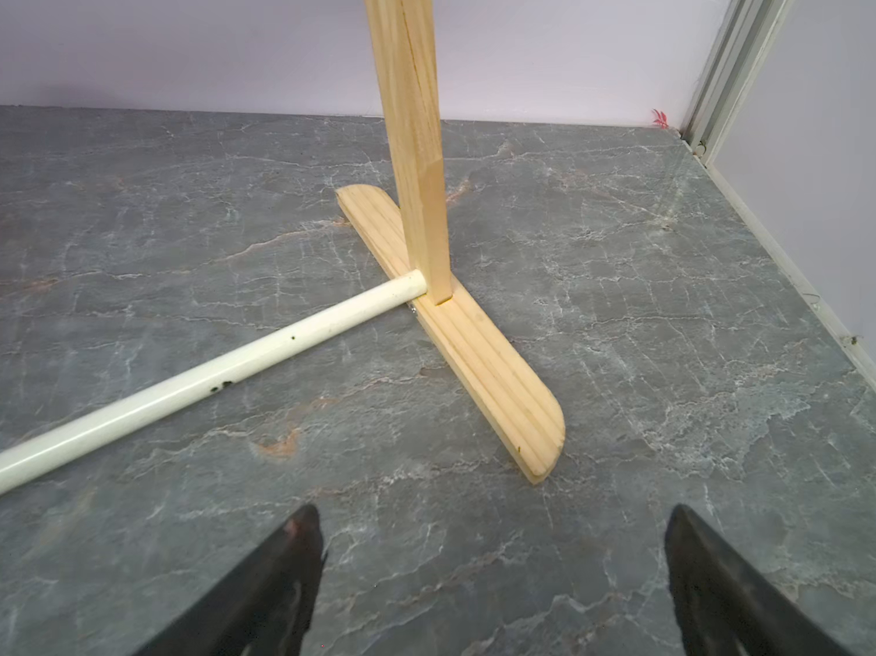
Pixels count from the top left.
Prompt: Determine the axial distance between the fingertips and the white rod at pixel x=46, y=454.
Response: 5.2 centimeters.

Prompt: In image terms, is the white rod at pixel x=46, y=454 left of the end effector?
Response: Yep.

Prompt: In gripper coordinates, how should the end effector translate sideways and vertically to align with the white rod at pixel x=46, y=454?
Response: 17.9 centimeters to the left / 3.1 centimeters down.

